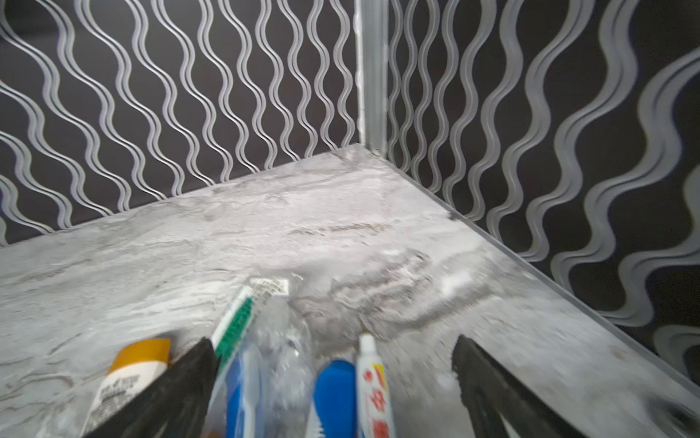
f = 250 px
Which is the far one, the spot at <613, 335> or the spot at <96, 198>?
spot at <96, 198>

Which is the far one, the spot at <166, 42> or the spot at <537, 84>?
spot at <166, 42>

Which is the far one, the spot at <410, 61> or the spot at <474, 322>?
spot at <410, 61>

How far are the spot at <474, 322> and the spot at <537, 84> from each other in inches? Number only.
7.4

Taking depth into account, what's the distance between the spot at <166, 42> and the spot at <613, 335> in inches? Number only.
22.8

Distance from camera to the spot at <451, 233>: does it exceed 20 inches?
No

